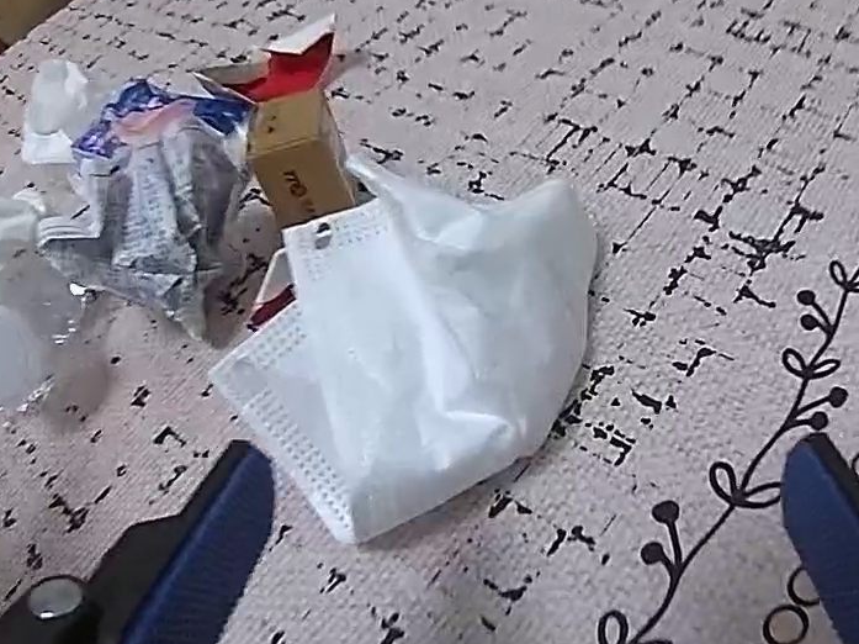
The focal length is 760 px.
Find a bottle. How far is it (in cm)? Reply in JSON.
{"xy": [0, 348], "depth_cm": 19.2}
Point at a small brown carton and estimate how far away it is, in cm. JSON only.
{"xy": [303, 170], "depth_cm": 23.6}
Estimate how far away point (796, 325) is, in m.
0.207
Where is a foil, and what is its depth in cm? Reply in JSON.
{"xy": [165, 217], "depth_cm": 21.2}
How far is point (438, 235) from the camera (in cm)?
18.5
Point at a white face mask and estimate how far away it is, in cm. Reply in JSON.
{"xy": [425, 355], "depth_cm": 17.5}
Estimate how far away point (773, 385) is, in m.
0.195
